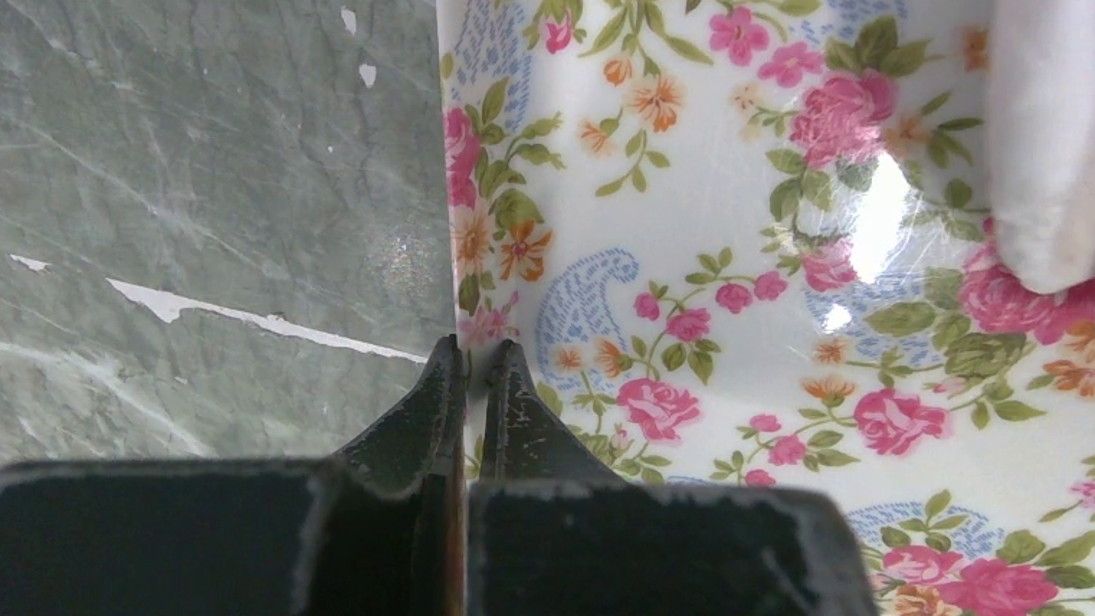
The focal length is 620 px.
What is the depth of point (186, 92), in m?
0.14
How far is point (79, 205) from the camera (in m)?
0.16
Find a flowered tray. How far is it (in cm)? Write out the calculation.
Location: (724, 228)
Opposite edges: (456, 277), (1013, 277)
Size in pixels = 1013 − 456 = 557 px
Real size ≈ 11.1 cm
Depth = focal length × real size / size in pixels = 620 × 11.1 / 557 = 12.4 cm
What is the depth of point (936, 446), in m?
0.14
